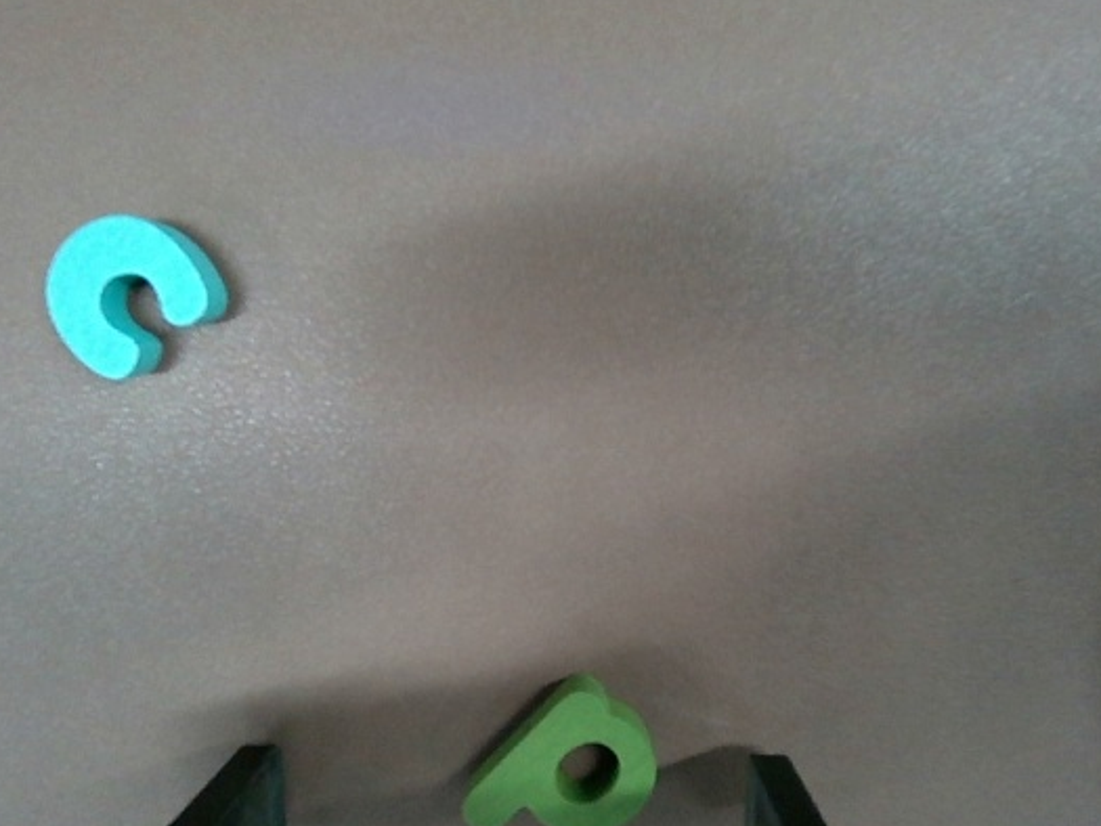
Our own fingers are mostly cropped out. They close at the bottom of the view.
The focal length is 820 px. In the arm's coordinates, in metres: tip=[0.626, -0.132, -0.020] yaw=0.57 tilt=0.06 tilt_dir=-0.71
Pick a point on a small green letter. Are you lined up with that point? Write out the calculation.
Small green letter: at (521, 776)
Where the gripper would land: (515, 794)
Error right in the image ≈ 0.003 m
Error up in the image ≈ 0.015 m
Image right, in the arm's axes = (cos(yaw), sin(yaw)) = (cos(0.57), sin(0.57)) = (0.842, 0.540)
Image up, in the arm's axes = (-sin(yaw), cos(yaw)) = (-0.540, 0.842)
Move = error right × image right + error up × image up = 0.003 × (0.842, 0.540) + 0.015 × (-0.540, 0.842) = (-0.006, 0.014) m
Goal = tip + move = (0.626, -0.132) + (-0.006, 0.014) = (0.620, -0.118) m
Distance to move = √((-0.006)² + 0.014²) = 0.015 m
Lined up (within 0.02 m)? 0.015 < 0.02, so yes
